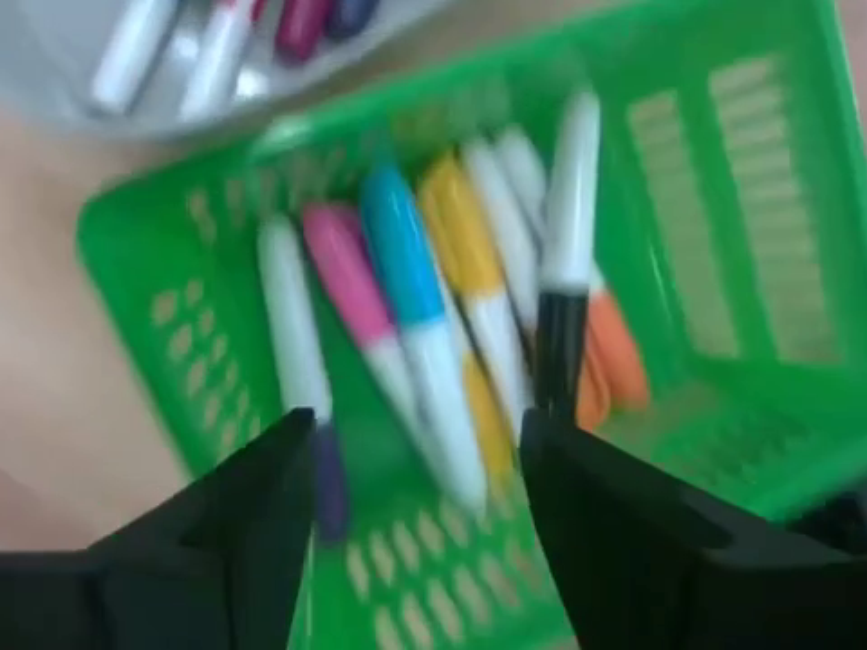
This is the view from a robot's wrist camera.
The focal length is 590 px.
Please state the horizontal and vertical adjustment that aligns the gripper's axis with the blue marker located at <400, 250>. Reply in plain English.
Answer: The sideways and vertical offset from the gripper's axis to the blue marker located at <400, 250> is 0.2 centimetres to the left and 2.3 centimetres up.
